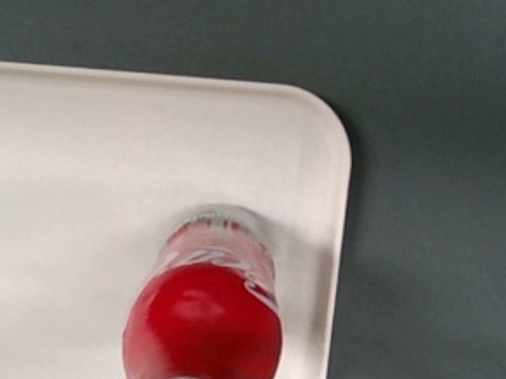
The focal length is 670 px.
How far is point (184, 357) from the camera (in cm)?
17.4
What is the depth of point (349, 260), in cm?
31.1
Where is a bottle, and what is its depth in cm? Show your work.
Position in the image: (203, 333)
Opposite edges: (126, 366), (275, 372)
Size in pixels = √((275 - 126)² + (372 - 366)²) = 149 px
Actual size ≈ 4.2 cm
Distance = focal length × actual size / size in pixels = 670 × 4.2 / 149 = 18.9 cm
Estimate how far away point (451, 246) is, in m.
0.30
